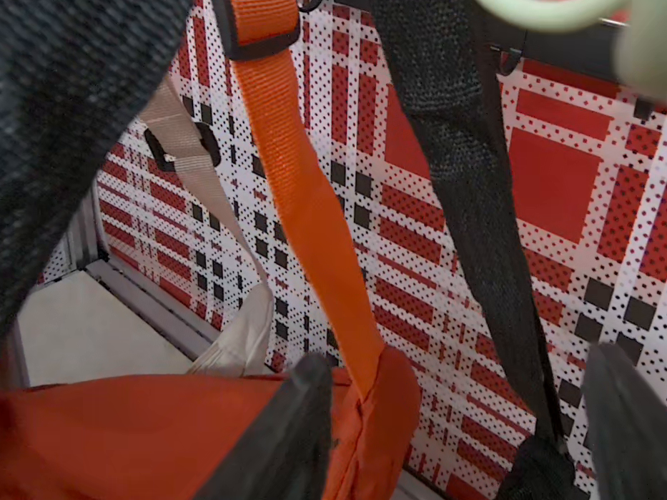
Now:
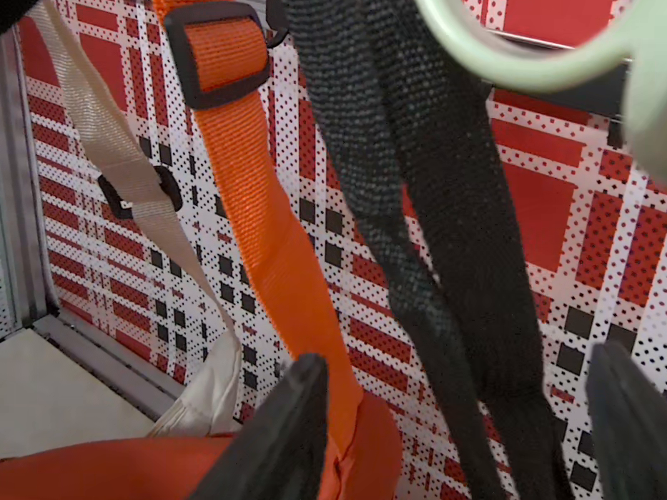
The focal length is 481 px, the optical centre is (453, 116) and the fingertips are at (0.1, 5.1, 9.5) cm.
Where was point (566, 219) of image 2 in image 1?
[590, 191]
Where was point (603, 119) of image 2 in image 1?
[631, 93]
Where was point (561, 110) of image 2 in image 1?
[590, 82]
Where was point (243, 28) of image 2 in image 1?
out of view
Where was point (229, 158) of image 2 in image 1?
[265, 111]
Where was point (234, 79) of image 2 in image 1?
[267, 35]
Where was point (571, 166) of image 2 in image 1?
[597, 139]
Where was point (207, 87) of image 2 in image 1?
[244, 40]
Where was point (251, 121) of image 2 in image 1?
[283, 80]
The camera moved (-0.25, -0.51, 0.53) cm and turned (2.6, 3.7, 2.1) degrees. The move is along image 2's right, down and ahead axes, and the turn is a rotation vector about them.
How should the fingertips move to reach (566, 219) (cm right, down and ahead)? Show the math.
Match in image 1: (590, 191)
Lens distortion: small, but non-square pixels can throw off triangulation
Depth ≈ 34.4 cm
Right of the camera ≈ 8.1 cm
Down from the camera ≈ 6.8 cm
Offset = (right, down, depth) − fingertips = (8.1, 6.8, 34.4) − (0.1, 5.1, 9.5) = (8.0, 1.7, 24.9) cm
Between the fingers? no
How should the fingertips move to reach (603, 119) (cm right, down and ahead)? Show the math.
Match in image 1: (631, 93)
Lens distortion: small, but non-square pixels can throw off triangulation
Depth ≈ 31.3 cm
Right of the camera = (x − centre x) × depth / focal length = (603 − 453) × 31.3 / 481 = 9.8 cm
Down from the camera = (y − centre y) × depth / focal length = (119 − 116) × 31.3 / 481 = 0.2 cm
Offset = (right, down, depth) − fingertips = (9.8, 0.2, 31.3) − (0.1, 5.1, 9.5) = (9.7, -4.9, 21.8) cm
Between the fingers? no
